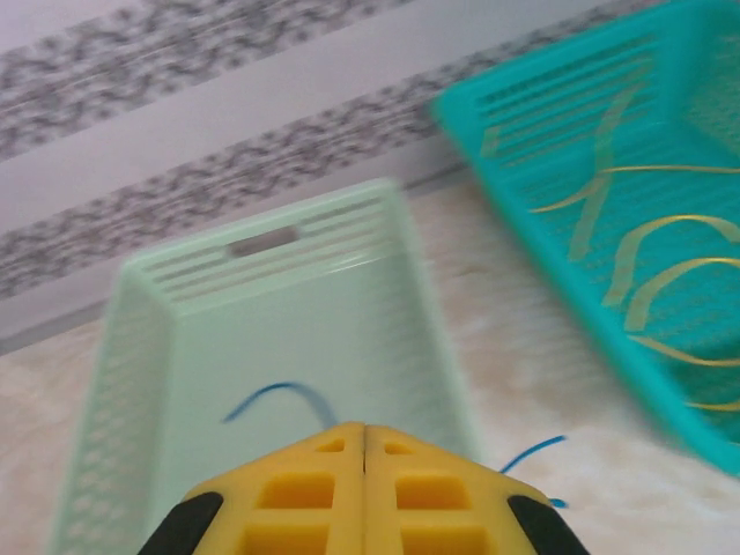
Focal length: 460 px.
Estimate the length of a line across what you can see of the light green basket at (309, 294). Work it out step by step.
True size ≈ 25.1 cm
Edges: (86, 413), (438, 316)
Apparent size = √((438 − 86)² + (413 − 316)²) = 365 px
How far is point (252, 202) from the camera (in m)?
0.481
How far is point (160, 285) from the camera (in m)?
0.419
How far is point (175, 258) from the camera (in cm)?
40.2
